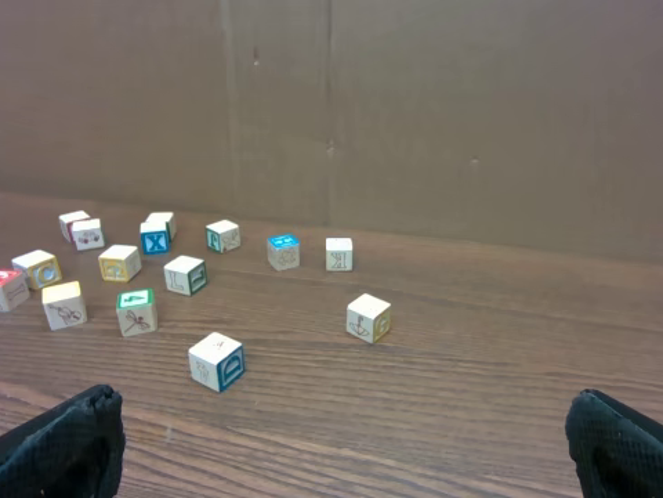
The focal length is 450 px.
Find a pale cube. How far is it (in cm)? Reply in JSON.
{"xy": [2, 288], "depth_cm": 42.7}
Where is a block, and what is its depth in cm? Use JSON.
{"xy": [216, 358], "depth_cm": 34.1}
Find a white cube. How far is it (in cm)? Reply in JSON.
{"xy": [62, 296], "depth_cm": 40.9}
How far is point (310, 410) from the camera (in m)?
0.34
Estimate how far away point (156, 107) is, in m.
0.64
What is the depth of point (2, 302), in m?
0.43
